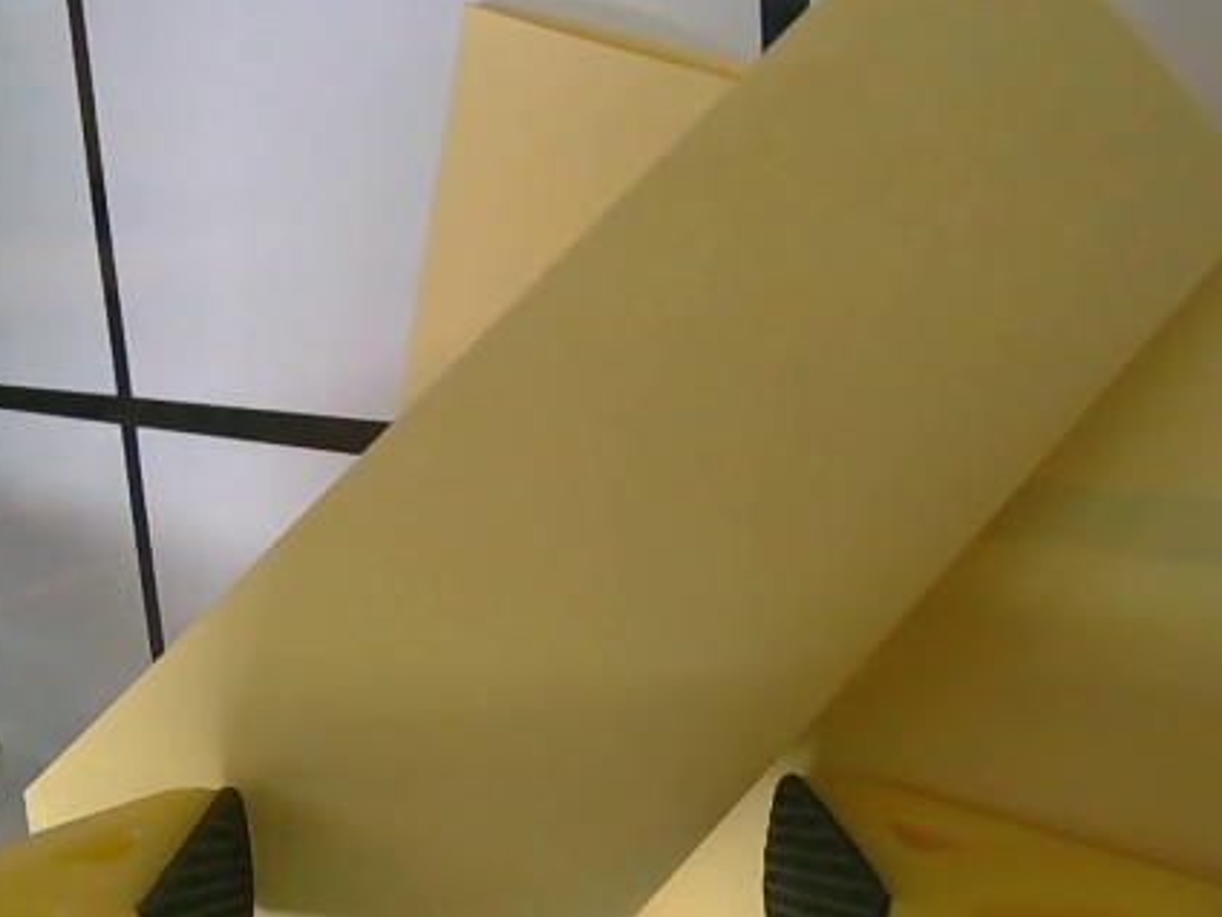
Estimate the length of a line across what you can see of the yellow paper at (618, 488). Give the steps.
Physical size ≈ 3.3 cm
Endpoints: (475, 346), (827, 696)
Apparent size = √((827 - 475)² + (696 - 346)²) = 496 px
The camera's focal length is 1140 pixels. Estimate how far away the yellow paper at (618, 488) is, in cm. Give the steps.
Depth = focal length × physical size / apparent size = 1140 × 3.3 / 496 = 7.6 cm
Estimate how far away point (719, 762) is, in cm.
7.9
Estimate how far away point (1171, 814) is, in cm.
7.4
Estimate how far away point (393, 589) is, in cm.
8.2
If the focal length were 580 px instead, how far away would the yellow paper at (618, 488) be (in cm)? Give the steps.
Depth = focal length × physical size / apparent size = 580 × 3.3 / 496 = 3.9 cm
